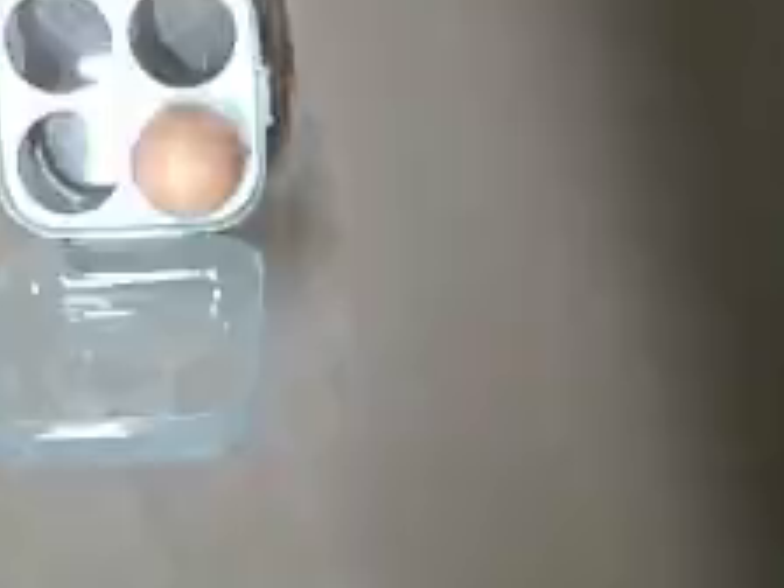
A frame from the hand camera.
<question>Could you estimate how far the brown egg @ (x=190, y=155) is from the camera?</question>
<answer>49.9 cm.</answer>
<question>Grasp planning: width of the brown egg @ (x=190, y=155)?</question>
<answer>4.1 cm.</answer>
